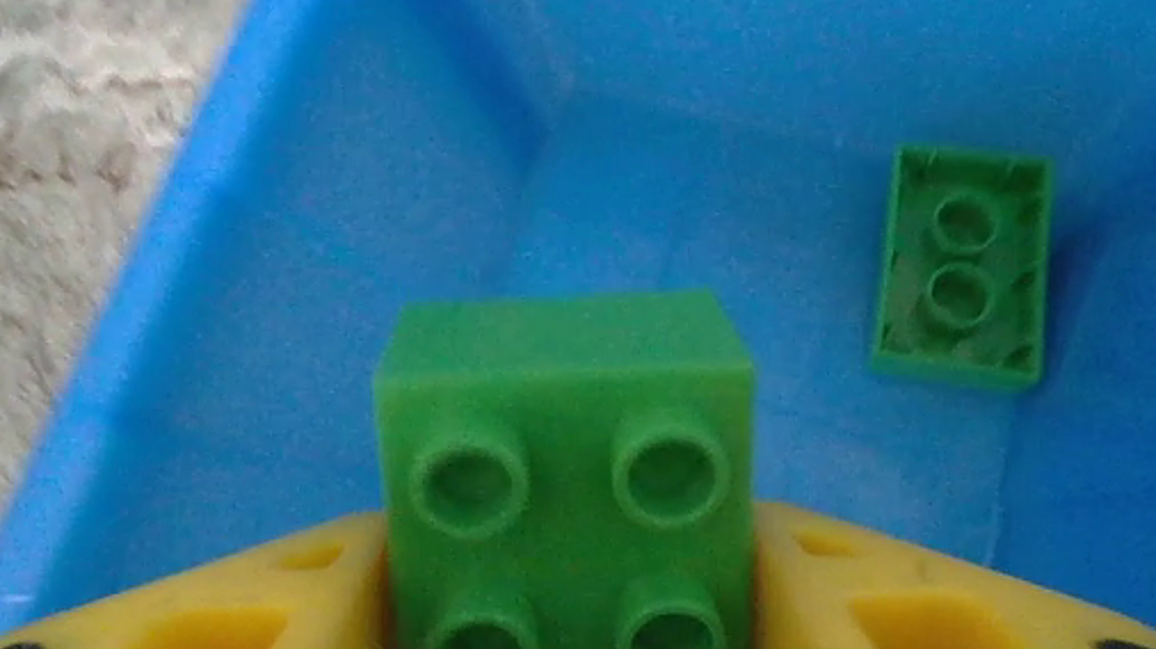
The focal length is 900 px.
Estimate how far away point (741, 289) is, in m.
0.215
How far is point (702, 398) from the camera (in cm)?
7.2
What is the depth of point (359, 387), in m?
0.180
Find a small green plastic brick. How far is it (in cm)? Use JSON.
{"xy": [565, 439], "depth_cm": 7.3}
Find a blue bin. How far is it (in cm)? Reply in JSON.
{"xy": [611, 10], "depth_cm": 19.8}
